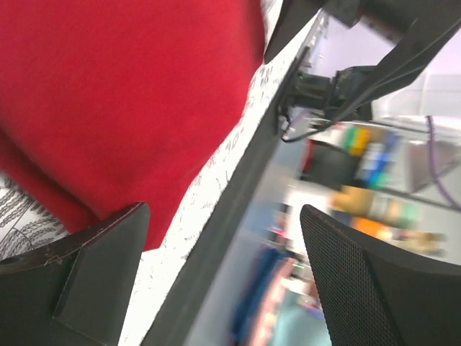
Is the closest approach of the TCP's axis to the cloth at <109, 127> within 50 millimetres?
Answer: no
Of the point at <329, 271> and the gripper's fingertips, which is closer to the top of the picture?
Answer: the gripper's fingertips
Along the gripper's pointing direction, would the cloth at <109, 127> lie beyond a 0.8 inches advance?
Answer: no
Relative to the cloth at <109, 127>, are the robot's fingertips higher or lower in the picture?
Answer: lower
